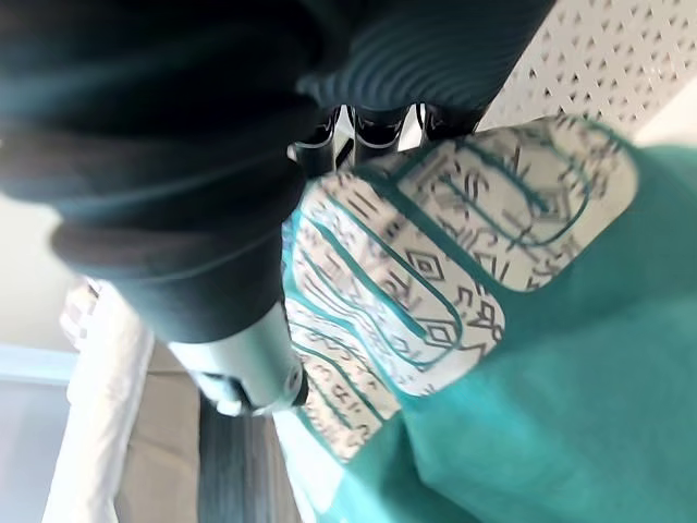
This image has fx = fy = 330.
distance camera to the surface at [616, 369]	4.5 in.
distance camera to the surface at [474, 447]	4.4 in.
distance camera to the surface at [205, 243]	2.4 in.
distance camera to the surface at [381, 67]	2.5 in.
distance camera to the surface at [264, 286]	3.1 in.
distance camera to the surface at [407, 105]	3.2 in.
